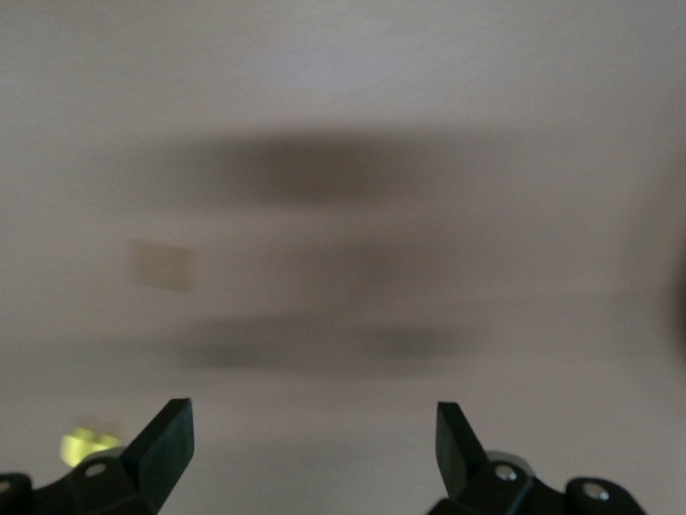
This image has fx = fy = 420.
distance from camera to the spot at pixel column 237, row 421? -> The camera is 23.1 cm from the spot at pixel column 237, row 421.
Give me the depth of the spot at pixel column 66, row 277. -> 20.4 cm.
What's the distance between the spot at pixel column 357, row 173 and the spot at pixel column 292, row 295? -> Roughly 6.7 cm.
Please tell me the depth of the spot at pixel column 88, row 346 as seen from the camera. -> 21.7 cm from the camera.
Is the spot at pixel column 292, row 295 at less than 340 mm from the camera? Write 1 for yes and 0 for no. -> 1
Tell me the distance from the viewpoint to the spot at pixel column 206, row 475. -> The depth is 24.6 cm.
